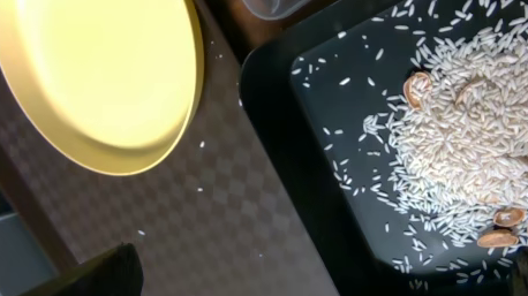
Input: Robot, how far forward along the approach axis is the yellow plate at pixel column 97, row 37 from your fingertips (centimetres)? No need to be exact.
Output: 20
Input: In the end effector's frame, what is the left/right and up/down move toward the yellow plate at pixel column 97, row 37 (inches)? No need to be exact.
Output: 6 to the left, then 1 up
